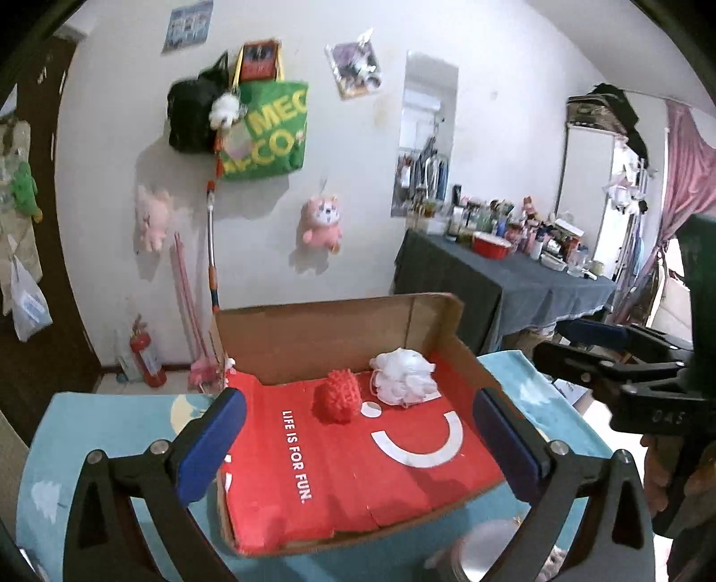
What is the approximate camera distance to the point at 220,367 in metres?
0.317

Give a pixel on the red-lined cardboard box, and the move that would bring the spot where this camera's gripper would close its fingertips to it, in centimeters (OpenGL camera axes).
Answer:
(429,323), offset (11.4, 1.5, -30.3)

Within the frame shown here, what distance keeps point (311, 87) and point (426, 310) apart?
105.9 cm

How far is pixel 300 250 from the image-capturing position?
120.5 centimetres

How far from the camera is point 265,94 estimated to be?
0.672 m

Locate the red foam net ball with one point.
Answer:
(338, 400)

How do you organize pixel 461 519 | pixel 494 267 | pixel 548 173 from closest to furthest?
pixel 461 519 → pixel 494 267 → pixel 548 173

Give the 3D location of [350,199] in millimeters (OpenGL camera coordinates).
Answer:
(-37, 496, -1153)

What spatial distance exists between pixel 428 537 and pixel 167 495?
290mm

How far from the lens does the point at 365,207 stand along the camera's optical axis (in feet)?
3.915

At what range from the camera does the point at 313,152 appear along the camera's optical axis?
100.2 cm

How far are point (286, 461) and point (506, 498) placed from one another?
0.284m

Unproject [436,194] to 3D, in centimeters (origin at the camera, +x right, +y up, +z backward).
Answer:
(39.0, 58.6, -125.1)

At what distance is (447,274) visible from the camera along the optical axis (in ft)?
3.321

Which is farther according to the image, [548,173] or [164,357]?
[548,173]

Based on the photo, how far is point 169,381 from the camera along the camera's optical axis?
123.8 centimetres

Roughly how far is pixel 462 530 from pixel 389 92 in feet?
4.631

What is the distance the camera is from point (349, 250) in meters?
1.278

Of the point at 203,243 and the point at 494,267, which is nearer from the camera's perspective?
the point at 494,267
